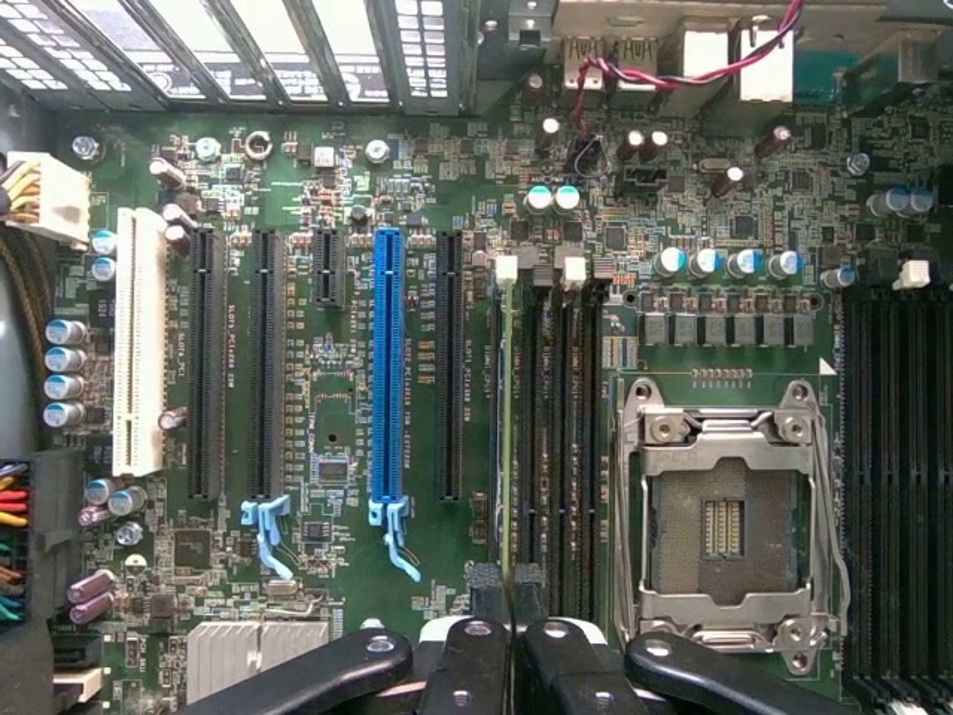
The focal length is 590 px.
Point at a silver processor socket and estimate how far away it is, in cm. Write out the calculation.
Location: (721, 514)
Opposite edges: (615, 524), (835, 528)
Apparent size = sqrt((835 - 615)**2 + (528 - 524)**2) = 220 px
Physical size ~ 7.9 cm
Depth = focal length * physical size / apparent size = 590 * 7.9 / 220 = 21.2 cm
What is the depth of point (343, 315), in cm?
20.5
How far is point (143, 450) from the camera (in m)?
0.191
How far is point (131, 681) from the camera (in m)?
0.200
